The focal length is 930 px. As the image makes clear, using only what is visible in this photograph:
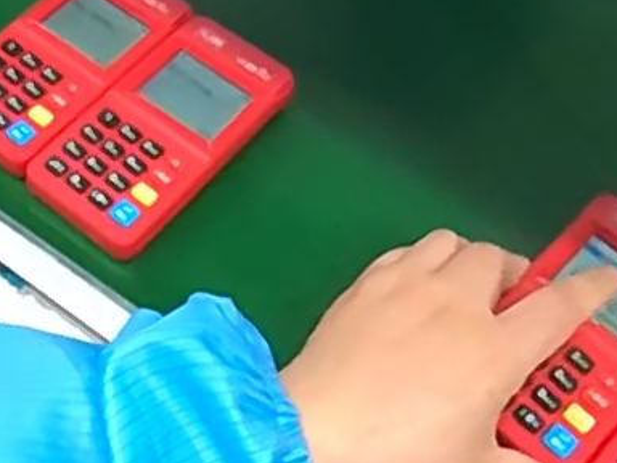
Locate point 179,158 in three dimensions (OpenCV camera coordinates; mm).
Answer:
(-64, -36, 453)

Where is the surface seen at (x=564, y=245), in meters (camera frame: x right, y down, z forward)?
(0.116, 0.006, 0.456)

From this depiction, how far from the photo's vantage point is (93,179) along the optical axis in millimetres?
440

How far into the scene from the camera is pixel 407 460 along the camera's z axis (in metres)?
0.354

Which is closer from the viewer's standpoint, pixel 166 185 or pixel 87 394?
pixel 87 394

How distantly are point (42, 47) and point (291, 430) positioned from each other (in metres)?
0.253

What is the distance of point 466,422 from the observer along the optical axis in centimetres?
35.7

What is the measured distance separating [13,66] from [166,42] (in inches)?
3.21

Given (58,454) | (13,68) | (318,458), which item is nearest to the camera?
(58,454)

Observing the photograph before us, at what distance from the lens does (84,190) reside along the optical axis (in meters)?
0.438

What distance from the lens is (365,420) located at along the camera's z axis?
35.7 cm

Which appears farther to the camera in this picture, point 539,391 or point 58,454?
point 539,391

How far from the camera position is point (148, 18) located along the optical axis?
0.497m

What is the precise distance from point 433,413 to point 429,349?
2.6 centimetres

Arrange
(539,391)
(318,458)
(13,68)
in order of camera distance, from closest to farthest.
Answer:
1. (318,458)
2. (539,391)
3. (13,68)

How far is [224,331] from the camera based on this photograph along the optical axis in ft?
1.134

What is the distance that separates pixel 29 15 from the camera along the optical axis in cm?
48.5

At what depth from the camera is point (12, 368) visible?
0.334m

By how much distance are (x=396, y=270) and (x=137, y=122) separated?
0.503 feet

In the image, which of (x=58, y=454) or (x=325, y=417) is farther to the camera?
(x=325, y=417)

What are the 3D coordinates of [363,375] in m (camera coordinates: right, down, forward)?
(0.020, 0.054, 0.365)

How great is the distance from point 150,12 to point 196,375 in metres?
0.248

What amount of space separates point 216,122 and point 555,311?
0.187m
